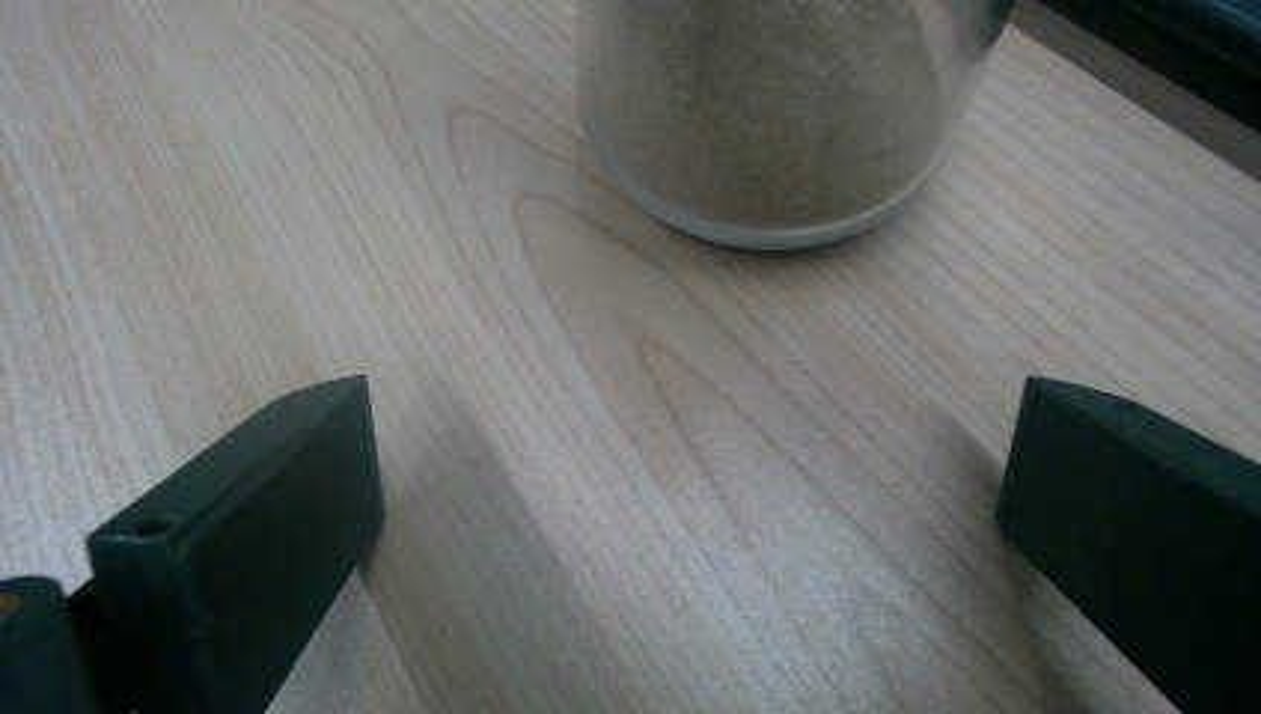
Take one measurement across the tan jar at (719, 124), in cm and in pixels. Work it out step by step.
True size ≈ 6.1 cm
Endpoints: (584, 124), (953, 124)
Apparent size = 953 - 584 = 369 px
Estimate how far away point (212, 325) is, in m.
0.114
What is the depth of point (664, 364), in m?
0.109
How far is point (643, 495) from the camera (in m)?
0.100
